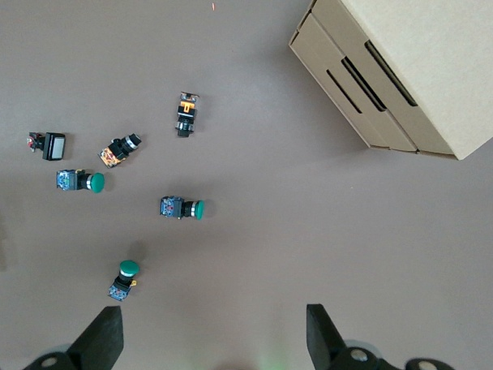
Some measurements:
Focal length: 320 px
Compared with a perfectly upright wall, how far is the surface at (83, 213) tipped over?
90°

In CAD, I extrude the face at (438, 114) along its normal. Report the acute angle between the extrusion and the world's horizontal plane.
87°

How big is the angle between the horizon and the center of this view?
80°

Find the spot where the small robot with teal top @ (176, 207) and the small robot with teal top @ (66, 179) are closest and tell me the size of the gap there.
0.11 m

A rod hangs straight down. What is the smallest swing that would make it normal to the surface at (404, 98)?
89°

